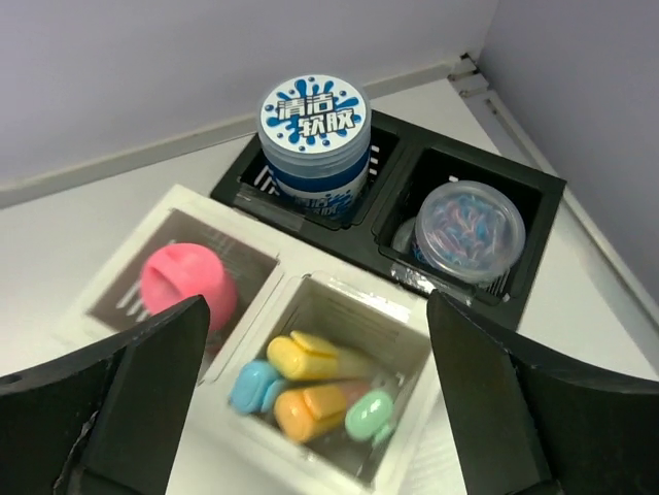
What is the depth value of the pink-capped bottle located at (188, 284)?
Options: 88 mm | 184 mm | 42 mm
184 mm
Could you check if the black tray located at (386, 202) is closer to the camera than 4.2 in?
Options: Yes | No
No
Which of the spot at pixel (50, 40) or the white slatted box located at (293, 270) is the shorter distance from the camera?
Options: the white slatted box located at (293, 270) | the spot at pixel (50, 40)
the white slatted box located at (293, 270)
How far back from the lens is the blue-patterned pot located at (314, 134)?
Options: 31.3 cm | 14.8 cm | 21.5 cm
21.5 cm
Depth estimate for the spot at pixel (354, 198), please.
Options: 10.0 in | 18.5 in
10.0 in
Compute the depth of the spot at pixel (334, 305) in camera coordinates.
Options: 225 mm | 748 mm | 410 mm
225 mm
